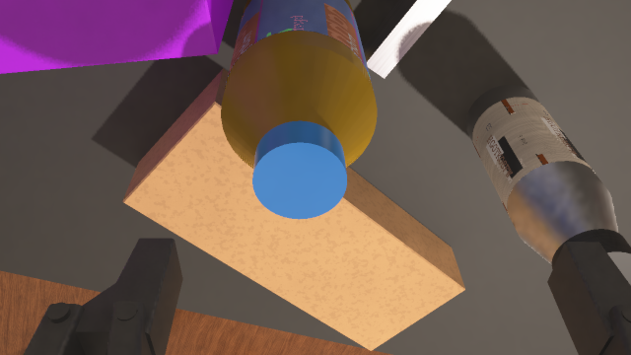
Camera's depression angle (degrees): 54
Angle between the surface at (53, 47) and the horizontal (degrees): 0
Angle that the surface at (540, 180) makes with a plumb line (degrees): 0
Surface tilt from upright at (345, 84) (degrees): 32
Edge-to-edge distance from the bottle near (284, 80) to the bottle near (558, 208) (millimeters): 78
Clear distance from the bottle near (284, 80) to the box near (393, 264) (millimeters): 13
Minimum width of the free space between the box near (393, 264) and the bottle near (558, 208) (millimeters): 63
